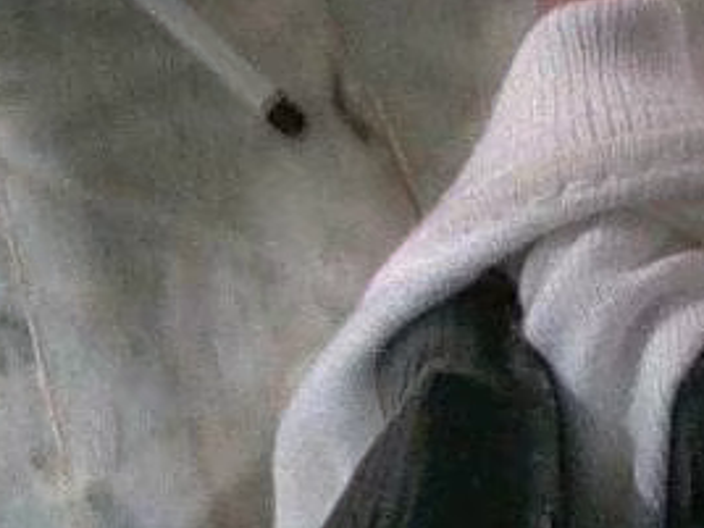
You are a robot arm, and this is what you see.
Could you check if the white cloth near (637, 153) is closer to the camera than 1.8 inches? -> no
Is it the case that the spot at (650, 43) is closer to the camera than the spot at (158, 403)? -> yes
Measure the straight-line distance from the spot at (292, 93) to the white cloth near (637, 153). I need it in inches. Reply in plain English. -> Approximately 32.5 inches.
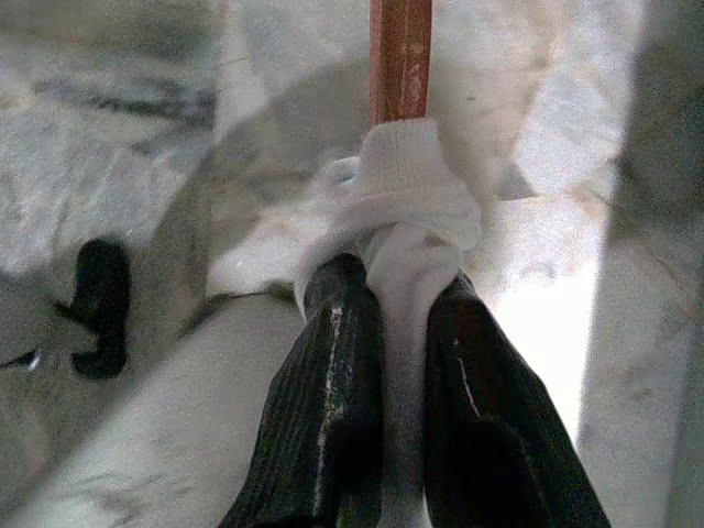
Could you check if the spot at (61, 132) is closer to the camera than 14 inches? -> no
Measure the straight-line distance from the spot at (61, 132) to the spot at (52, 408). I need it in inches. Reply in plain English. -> Approximately 15.4 inches.
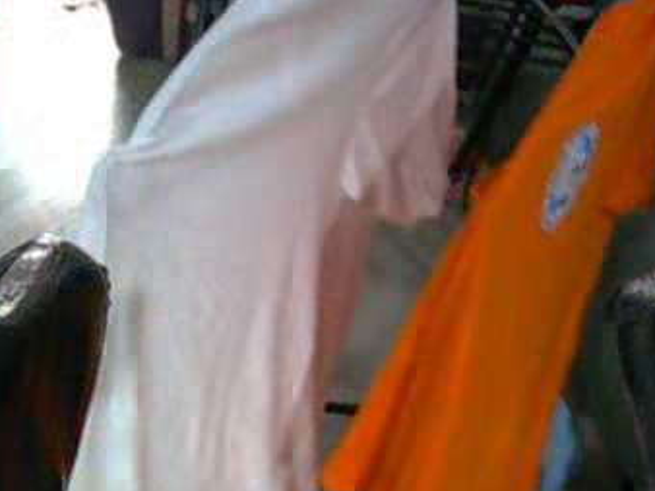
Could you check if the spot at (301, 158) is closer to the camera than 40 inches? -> yes
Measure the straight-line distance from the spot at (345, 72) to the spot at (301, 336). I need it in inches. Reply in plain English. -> Approximately 7.5 inches.
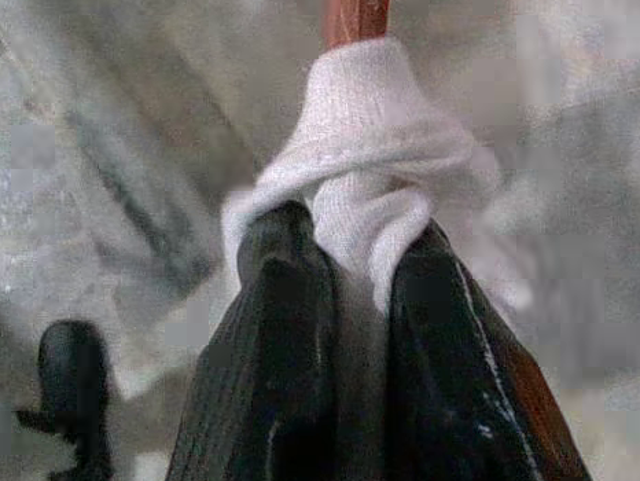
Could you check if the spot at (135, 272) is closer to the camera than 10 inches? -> no
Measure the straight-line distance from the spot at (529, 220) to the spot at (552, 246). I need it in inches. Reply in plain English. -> Approximately 1.6 inches.
